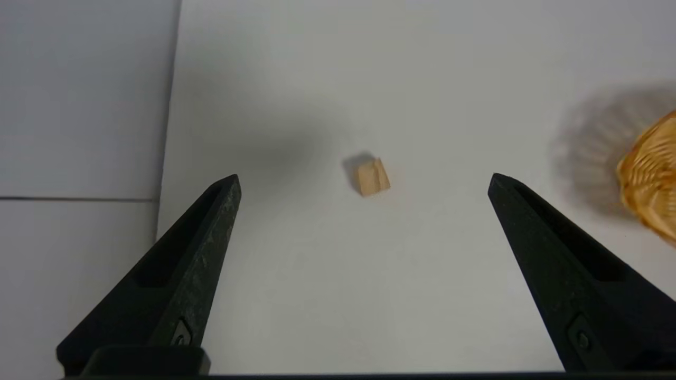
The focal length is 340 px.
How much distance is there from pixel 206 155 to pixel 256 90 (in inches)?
3.20

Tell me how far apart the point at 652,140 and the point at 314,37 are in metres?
0.284

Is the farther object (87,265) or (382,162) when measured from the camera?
(87,265)

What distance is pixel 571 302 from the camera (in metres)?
0.081

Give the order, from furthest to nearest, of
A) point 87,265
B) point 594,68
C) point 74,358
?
1. point 87,265
2. point 594,68
3. point 74,358

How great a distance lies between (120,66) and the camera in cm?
35.3

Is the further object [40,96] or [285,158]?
[40,96]

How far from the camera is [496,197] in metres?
0.121

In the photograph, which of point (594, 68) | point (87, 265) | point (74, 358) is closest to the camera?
point (74, 358)

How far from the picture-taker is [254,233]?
0.325 metres

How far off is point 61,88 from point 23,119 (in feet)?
0.184

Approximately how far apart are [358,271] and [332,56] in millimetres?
202

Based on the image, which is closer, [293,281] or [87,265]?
[293,281]

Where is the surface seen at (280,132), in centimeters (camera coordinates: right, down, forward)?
(-5.5, -5.7, 32.6)

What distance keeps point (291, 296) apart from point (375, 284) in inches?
3.14

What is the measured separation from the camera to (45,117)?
1.201ft

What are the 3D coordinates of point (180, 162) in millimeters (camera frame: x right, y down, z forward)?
(-157, -29, 340)

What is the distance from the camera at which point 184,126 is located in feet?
1.118

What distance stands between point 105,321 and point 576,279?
0.102 m

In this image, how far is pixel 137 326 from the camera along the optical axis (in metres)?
0.065

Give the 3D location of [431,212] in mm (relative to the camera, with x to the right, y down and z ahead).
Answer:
(83, 18, 302)

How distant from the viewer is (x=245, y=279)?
325 millimetres

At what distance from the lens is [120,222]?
0.351 m
